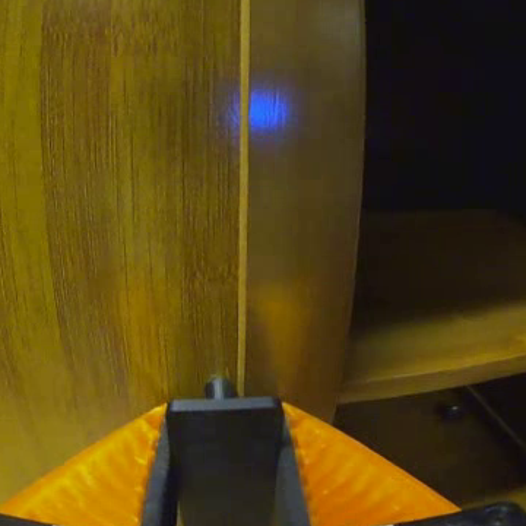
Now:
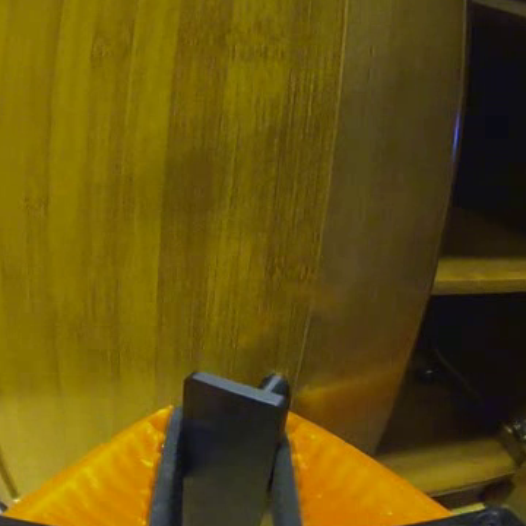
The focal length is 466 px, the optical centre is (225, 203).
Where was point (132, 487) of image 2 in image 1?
on the gripper
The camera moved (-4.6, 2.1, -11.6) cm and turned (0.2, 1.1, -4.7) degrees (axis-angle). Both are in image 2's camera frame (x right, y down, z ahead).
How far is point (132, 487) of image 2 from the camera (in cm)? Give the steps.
Same point in image 1: it moves with the camera, so can't triangulate
Depth by eye ≈ 8.7 cm
